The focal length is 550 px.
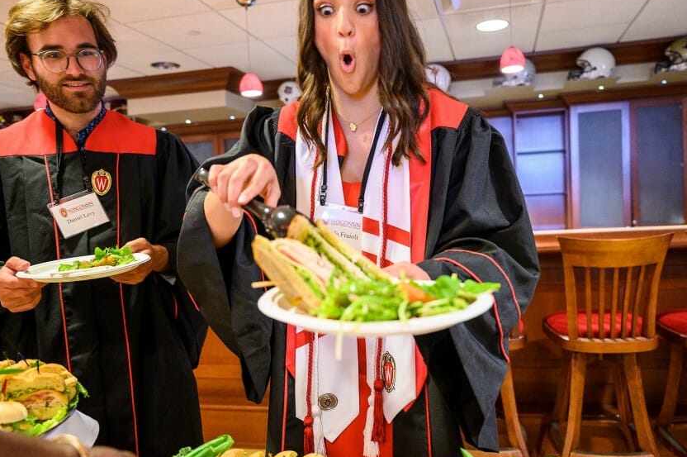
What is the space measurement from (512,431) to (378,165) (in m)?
2.07

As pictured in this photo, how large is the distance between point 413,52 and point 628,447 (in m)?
2.69

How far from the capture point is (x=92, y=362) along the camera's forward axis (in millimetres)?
1682

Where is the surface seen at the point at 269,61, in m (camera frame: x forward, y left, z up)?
(6.70, 0.90, 2.04)

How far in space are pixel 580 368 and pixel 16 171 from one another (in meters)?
2.47

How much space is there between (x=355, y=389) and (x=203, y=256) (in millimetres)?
454

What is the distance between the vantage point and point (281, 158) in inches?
50.6

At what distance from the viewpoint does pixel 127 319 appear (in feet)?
5.67

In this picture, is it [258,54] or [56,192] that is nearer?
[56,192]

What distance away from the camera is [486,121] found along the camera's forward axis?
131 centimetres

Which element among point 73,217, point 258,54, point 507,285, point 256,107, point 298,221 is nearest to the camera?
point 298,221

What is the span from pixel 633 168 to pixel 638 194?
34cm

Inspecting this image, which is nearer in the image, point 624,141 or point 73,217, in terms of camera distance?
point 73,217

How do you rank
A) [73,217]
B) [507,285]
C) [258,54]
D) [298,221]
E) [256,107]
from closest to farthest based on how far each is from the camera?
[298,221]
[507,285]
[256,107]
[73,217]
[258,54]

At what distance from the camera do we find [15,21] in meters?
1.69

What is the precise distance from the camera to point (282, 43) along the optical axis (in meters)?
5.91

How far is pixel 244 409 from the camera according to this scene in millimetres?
3407

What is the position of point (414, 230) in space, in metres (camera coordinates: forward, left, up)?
(1.19, -0.16, -0.01)

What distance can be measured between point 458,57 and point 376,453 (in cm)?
642

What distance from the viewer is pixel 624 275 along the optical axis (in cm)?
312

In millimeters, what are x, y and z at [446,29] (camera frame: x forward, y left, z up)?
(5615, -1063, 2055)

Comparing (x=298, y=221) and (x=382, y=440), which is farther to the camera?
(x=382, y=440)

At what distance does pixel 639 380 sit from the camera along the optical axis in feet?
8.28
